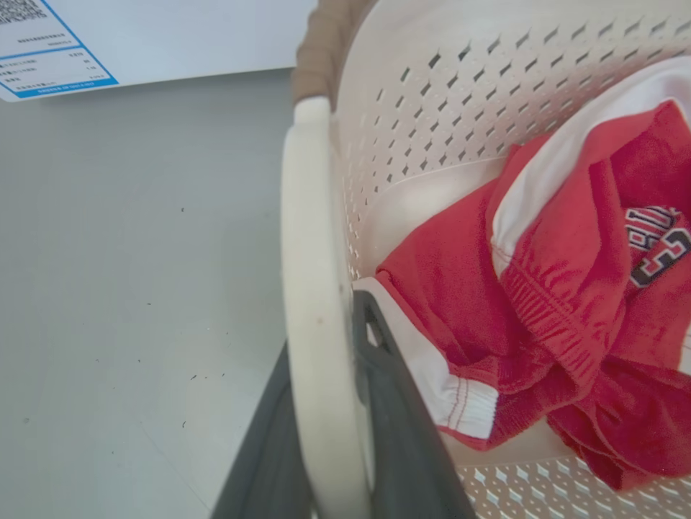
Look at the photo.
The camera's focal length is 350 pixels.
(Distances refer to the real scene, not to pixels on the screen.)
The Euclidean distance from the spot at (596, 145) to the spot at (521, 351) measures 10cm.
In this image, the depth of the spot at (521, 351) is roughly 17cm.
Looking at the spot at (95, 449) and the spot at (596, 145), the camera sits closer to the spot at (596, 145).
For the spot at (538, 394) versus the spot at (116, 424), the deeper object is the spot at (116, 424).
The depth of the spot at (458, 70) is 16cm.
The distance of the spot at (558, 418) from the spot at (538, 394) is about 3cm.
